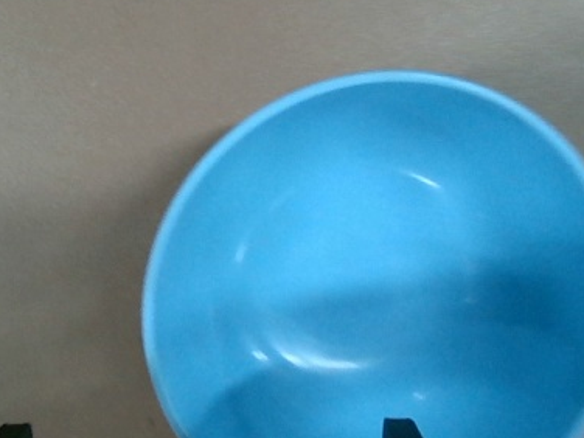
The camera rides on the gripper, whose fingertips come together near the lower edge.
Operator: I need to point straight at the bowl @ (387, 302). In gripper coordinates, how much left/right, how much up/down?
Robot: It's 59 mm right and 25 mm up in the gripper's frame.
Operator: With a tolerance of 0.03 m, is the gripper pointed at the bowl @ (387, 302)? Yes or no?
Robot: no
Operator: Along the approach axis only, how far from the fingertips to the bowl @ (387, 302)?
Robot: It's 48 mm.
